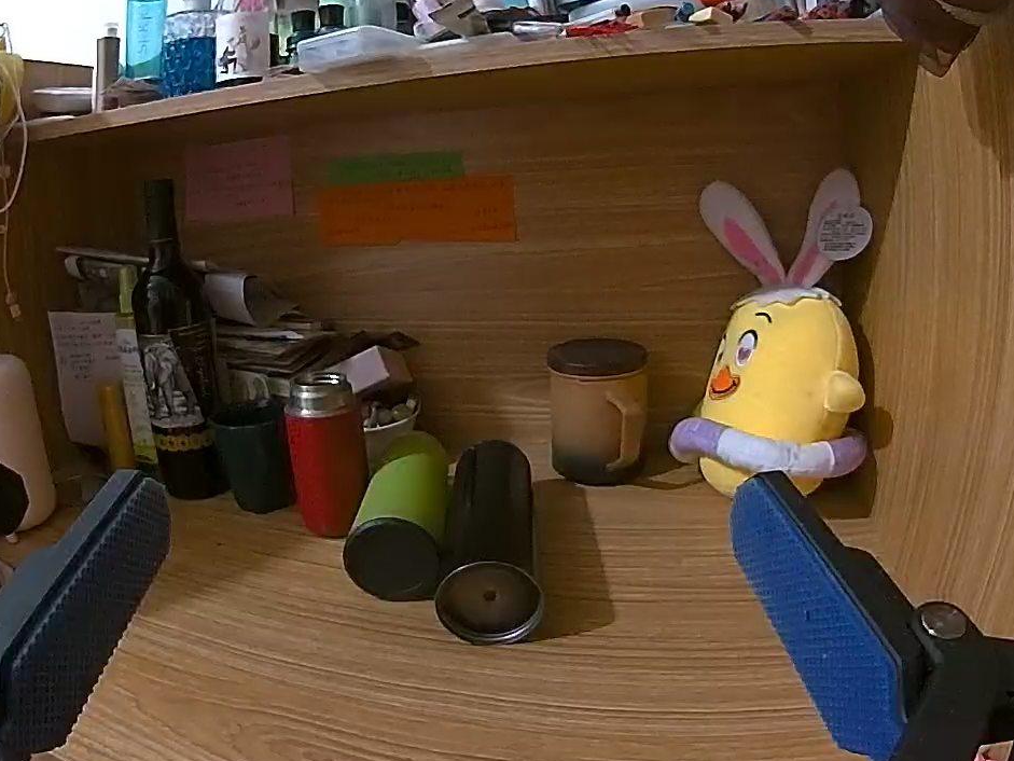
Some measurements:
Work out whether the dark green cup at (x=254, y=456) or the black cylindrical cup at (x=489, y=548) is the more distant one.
The dark green cup
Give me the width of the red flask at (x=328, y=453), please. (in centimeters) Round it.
6 centimeters
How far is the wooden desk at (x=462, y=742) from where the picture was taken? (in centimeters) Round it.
28 centimeters
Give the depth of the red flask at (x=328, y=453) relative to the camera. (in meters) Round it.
0.49 meters
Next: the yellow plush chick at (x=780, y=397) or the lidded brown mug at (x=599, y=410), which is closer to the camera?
The yellow plush chick
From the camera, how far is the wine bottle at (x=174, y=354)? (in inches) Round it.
22 inches
